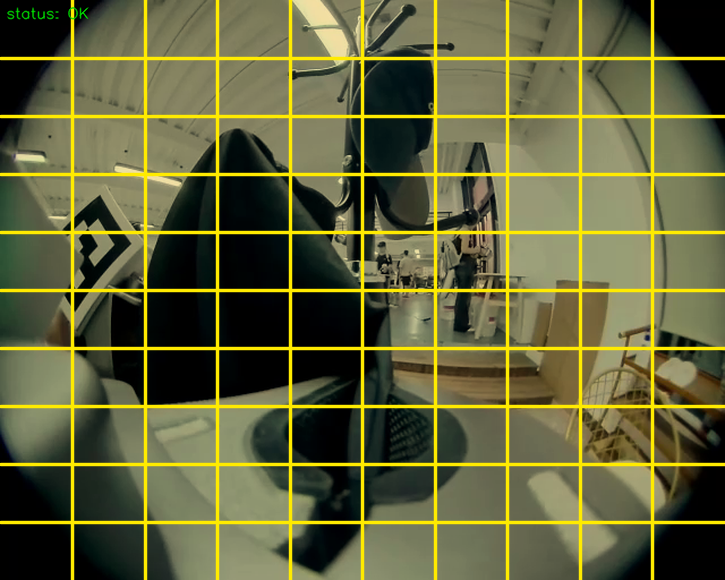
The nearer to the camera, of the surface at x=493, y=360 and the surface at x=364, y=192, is the surface at x=364, y=192.
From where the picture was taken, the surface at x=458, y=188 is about 4.67 meters away.
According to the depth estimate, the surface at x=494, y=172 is 2.22 meters from the camera.
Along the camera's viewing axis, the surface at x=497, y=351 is 1.52 meters out.
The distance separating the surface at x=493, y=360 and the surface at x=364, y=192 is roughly 1.95 meters.
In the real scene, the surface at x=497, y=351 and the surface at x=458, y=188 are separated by 5.30 meters, point to point.
